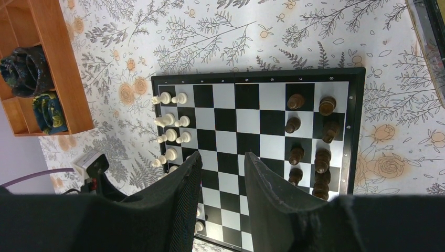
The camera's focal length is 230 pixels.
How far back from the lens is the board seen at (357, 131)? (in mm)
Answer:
approx. 239 mm
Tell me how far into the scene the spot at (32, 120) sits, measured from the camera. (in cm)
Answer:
approx. 50.3 cm
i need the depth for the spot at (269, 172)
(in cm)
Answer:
approx. 10.4 cm
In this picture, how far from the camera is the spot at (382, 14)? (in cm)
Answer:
approx. 21.6 cm
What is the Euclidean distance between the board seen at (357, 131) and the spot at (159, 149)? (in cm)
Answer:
approx. 30.5 cm
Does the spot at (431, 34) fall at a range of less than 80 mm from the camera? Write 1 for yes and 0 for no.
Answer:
0
